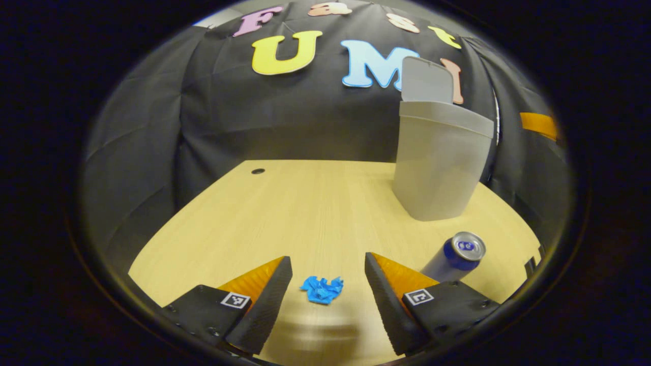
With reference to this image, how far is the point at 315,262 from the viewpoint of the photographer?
0.829 feet

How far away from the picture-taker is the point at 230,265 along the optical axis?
8.85 inches

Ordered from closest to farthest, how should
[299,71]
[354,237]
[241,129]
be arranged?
[354,237] < [299,71] < [241,129]

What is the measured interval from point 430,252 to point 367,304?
176 mm

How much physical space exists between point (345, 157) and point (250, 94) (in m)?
0.589

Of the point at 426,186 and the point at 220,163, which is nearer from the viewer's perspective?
the point at 426,186

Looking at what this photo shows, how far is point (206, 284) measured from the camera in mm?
172

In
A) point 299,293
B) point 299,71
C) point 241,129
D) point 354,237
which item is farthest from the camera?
point 241,129

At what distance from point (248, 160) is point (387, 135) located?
71.6 cm

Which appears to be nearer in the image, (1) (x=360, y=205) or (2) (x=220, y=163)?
(1) (x=360, y=205)

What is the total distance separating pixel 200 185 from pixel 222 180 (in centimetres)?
54.0

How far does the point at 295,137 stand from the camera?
0.717m

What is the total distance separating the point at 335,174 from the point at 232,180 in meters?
0.407

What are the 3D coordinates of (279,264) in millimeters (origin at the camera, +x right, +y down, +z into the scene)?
(-40, 78, 126)

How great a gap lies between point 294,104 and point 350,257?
2.272ft

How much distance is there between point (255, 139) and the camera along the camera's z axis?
720 millimetres

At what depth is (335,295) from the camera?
187 mm

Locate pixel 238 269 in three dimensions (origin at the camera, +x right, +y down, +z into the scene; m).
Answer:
(-0.150, 0.162, 0.221)

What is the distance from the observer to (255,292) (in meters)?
0.080

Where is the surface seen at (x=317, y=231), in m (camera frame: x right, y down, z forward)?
(-0.016, 0.105, 0.329)

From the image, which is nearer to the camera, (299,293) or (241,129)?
(299,293)

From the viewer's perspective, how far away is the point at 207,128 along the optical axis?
0.675 m

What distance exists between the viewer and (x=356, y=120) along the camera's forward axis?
663 millimetres
